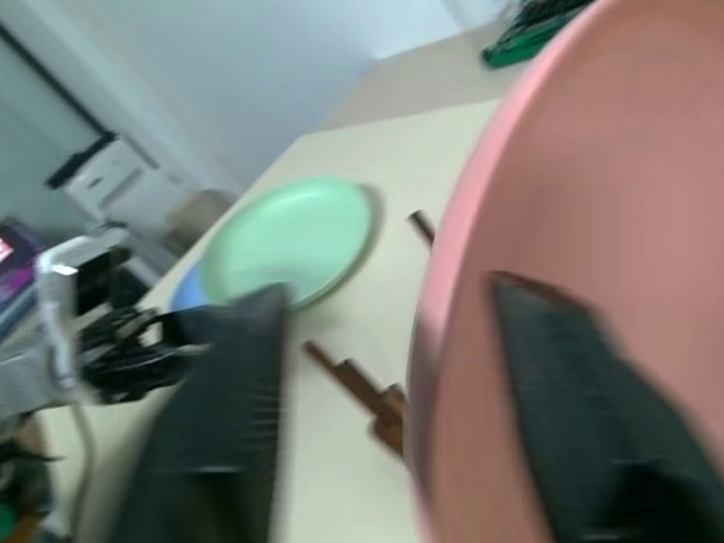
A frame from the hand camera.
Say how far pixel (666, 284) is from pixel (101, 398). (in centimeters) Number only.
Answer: 33.2
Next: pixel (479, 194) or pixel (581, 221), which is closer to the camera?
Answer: pixel (479, 194)
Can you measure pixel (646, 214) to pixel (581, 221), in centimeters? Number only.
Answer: 2.5
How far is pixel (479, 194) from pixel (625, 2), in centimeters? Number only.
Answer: 7.4
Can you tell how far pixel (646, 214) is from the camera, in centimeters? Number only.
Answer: 16.5
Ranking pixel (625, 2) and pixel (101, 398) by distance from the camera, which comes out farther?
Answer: pixel (101, 398)
